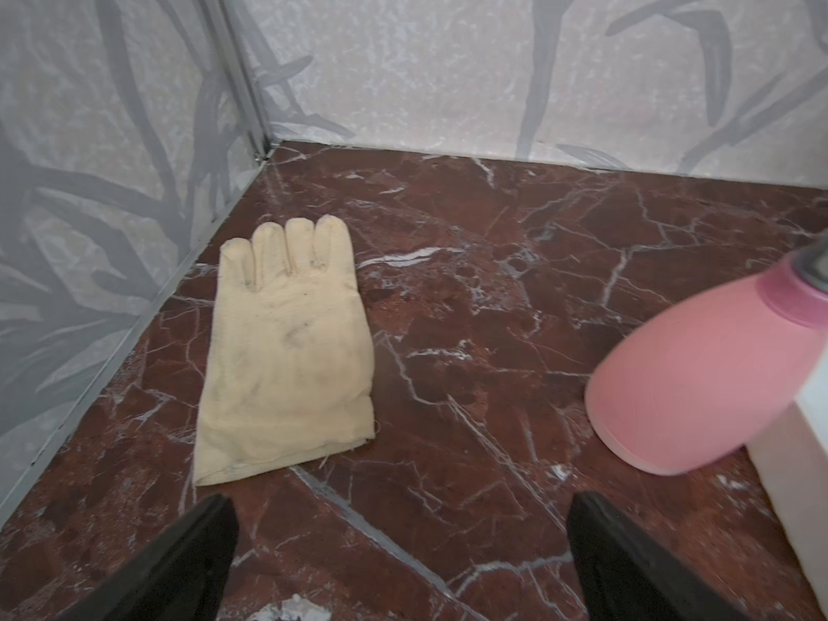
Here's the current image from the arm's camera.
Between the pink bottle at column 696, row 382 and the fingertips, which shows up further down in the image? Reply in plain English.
In the image, the fingertips appear further down.

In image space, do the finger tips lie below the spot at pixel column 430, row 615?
No.

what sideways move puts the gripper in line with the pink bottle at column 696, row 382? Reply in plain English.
0.156 m right.

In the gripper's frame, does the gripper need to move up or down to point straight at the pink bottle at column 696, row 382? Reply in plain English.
For pointing at the pink bottle at column 696, row 382, the required vertical shift in the end effector's frame is down.

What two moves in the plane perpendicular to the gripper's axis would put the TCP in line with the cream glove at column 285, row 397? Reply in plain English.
It's 0.091 m left and 0.095 m down in the gripper's frame.

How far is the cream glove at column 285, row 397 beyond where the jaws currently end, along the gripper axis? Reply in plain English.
The cream glove at column 285, row 397: 0.157 m.

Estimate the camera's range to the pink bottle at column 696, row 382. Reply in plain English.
It's about 0.185 m away.

